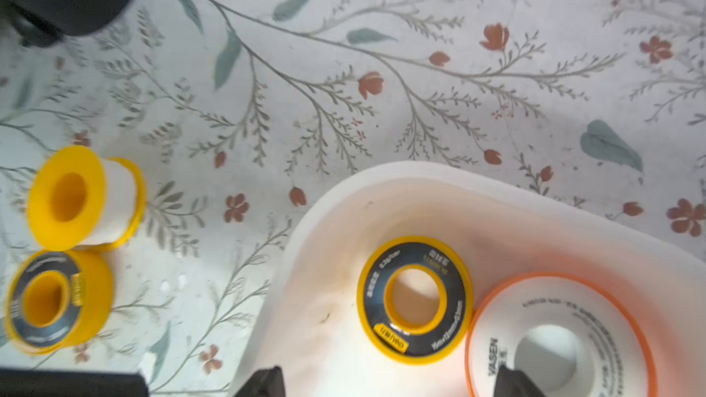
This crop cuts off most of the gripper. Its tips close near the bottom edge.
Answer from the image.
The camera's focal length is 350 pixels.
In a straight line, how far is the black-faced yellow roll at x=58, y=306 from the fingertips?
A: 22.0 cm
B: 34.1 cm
A
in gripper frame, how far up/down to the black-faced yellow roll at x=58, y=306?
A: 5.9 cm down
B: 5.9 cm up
A
